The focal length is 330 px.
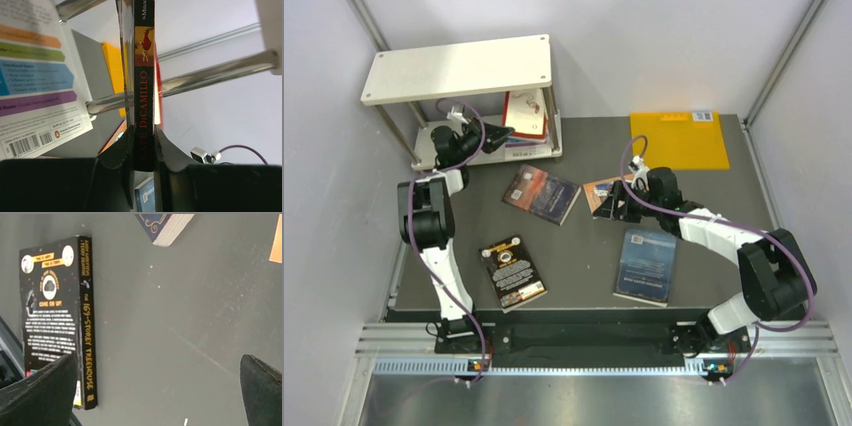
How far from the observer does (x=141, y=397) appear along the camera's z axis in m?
0.329

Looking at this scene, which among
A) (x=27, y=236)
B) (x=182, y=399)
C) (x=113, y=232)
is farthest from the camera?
(x=27, y=236)

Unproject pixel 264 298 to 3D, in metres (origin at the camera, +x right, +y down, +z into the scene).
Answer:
(0.086, -0.015, 0.222)

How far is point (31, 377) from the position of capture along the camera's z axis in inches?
4.54

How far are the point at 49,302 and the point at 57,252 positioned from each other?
0.064m

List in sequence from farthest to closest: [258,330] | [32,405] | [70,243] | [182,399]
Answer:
1. [70,243]
2. [182,399]
3. [258,330]
4. [32,405]

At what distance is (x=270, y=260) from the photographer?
0.217 m

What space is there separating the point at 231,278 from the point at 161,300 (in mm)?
78

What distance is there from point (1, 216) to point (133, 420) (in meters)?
0.445

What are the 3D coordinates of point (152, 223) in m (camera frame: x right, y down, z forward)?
(0.010, -0.081, 0.273)

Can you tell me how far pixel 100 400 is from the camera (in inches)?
15.05

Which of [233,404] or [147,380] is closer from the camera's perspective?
[233,404]

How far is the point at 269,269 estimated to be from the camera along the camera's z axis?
0.716ft

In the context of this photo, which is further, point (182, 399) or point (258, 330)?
point (182, 399)

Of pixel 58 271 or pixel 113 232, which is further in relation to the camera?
pixel 58 271

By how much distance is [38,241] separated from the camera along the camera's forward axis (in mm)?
481

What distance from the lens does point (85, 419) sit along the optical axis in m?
0.411

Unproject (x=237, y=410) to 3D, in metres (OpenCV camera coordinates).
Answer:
(0.074, 0.068, 0.243)

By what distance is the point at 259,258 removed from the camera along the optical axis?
22.3 centimetres

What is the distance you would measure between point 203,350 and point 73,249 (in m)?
0.196

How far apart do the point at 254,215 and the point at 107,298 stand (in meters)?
0.187

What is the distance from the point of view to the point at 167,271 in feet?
0.958

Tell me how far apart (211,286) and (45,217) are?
0.986ft
